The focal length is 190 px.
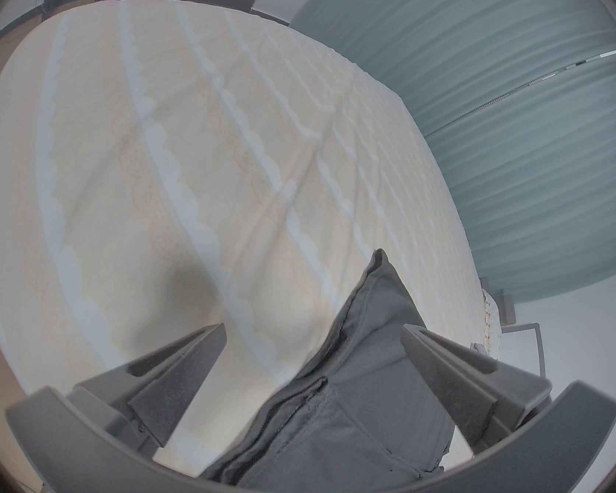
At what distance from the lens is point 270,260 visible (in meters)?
0.137

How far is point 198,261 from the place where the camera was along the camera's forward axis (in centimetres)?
10.5

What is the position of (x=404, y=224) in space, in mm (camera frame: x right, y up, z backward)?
(167, 37, -308)

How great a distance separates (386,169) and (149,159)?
0.349 m

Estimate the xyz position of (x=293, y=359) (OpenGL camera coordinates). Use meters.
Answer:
(-0.011, -0.083, -0.129)

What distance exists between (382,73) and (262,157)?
1.605 m

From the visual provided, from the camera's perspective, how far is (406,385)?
203mm

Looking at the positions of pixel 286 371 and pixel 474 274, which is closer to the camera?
pixel 286 371

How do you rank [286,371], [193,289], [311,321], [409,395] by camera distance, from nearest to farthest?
[193,289] → [286,371] → [311,321] → [409,395]

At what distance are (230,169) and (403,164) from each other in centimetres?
42.5

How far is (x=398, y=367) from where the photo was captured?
0.196 m

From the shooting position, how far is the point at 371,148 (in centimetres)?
30.3

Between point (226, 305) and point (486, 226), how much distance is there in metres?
1.776

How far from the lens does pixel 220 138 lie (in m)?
0.130

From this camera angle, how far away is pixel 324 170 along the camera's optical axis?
0.200 m

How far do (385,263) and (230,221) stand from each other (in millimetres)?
173

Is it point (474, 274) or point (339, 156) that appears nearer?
point (339, 156)

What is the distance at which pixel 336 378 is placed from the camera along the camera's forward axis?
0.137 meters

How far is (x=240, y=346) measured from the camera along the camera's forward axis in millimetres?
108

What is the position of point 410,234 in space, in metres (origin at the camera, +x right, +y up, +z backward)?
(0.181, 0.020, -0.314)

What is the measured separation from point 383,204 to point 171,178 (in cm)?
26.4

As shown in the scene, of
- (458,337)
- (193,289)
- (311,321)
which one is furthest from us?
(458,337)

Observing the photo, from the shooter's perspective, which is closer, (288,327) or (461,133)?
(288,327)
